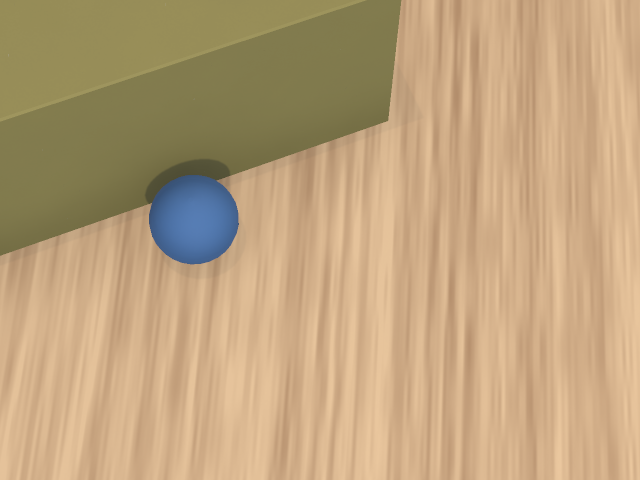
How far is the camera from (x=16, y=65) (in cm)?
48.7

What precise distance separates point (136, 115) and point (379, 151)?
11.8cm

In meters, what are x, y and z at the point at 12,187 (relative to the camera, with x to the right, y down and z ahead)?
(-0.113, -0.019, 0.520)

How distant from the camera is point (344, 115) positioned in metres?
0.571

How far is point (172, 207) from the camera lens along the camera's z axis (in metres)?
0.536

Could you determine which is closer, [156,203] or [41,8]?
[41,8]

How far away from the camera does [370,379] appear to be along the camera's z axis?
54.4cm

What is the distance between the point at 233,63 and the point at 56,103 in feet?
0.212

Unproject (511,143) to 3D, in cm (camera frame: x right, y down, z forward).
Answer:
(7.9, -4.0, 58.7)

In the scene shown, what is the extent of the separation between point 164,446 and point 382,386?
0.281 ft

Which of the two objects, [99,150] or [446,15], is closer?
[99,150]

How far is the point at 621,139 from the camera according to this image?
1.931 feet

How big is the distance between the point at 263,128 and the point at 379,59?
5.3cm

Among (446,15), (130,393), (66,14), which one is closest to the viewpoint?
(66,14)

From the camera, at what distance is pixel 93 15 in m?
0.496

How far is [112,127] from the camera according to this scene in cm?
51.0

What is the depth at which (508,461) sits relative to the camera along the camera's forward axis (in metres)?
0.531

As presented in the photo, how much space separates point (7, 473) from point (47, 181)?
0.359 feet

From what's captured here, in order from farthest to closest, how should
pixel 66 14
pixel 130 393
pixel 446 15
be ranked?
pixel 446 15 > pixel 130 393 > pixel 66 14

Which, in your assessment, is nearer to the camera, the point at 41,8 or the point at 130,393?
the point at 41,8

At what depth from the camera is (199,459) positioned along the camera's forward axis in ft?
1.739

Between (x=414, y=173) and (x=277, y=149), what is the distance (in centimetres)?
5.7

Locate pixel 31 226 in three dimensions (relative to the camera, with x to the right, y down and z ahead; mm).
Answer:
(-112, -5, 552)
